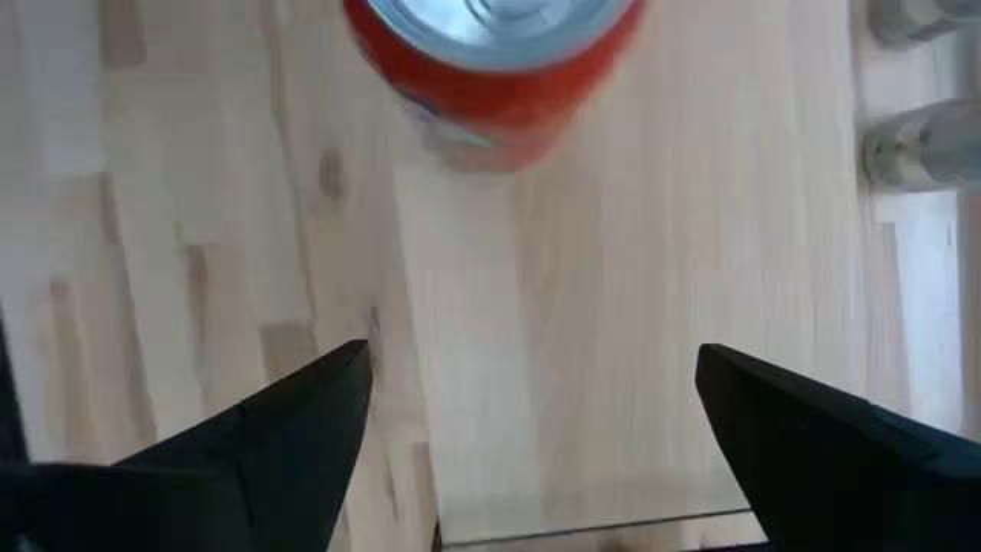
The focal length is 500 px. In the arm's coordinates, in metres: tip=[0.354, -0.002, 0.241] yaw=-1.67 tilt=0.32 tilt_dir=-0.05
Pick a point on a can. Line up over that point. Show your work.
Can: at (921, 147)
Spot straight below the gripper: (529, 310)
Gap right in the picture ≈ 0.247 m
Gap up in the picture ≈ 0.091 m
Picture right, in the arm's axes = (cos(yaw), sin(yaw)) = (cos(-1.67), sin(-1.67)) = (-0.099, -0.995)
Picture up, in the arm's axes = (-sin(yaw), cos(yaw)) = (0.995, -0.099)
Move = gap right × picture right + gap up × picture up = 0.247 × (-0.099, -0.995) + 0.091 × (0.995, -0.099) = (0.066, -0.255) m
New position = tip + move = (0.354, -0.002) + (0.066, -0.255) = (0.420, -0.257) m
Length of the move = √(0.066² + (-0.255)²) = 0.263 m
Lined up already (within 0.02 m)? 0.263 ≥ 0.02, so no
